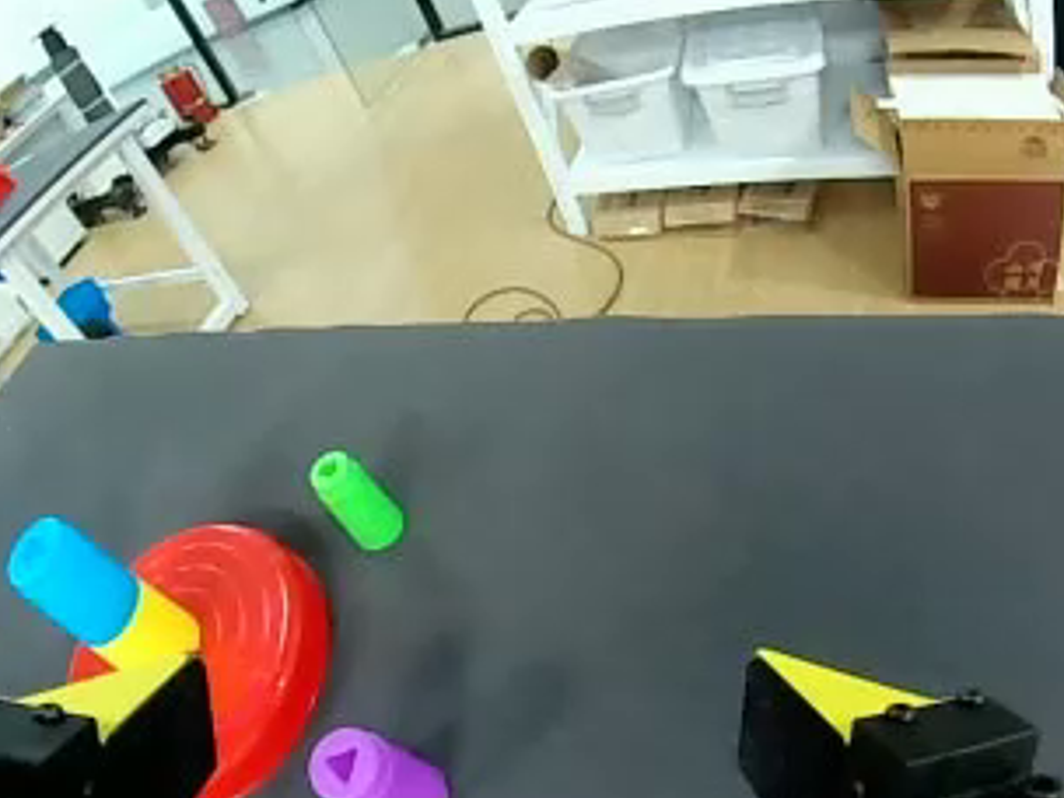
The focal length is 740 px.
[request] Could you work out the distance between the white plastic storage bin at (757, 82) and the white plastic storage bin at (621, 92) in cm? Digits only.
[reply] 31.1
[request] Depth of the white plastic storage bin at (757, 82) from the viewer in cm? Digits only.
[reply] 137.9
